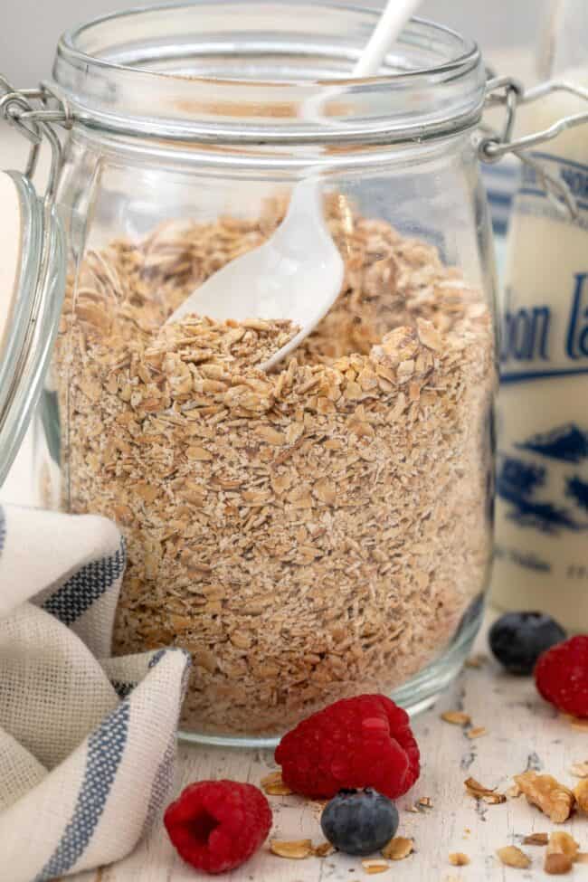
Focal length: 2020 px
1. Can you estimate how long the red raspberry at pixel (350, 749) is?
I'd guess 29mm.
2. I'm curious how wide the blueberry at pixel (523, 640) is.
About 15mm across.
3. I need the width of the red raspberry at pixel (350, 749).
Maybe 19mm.
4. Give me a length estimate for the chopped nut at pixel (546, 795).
13mm or so.
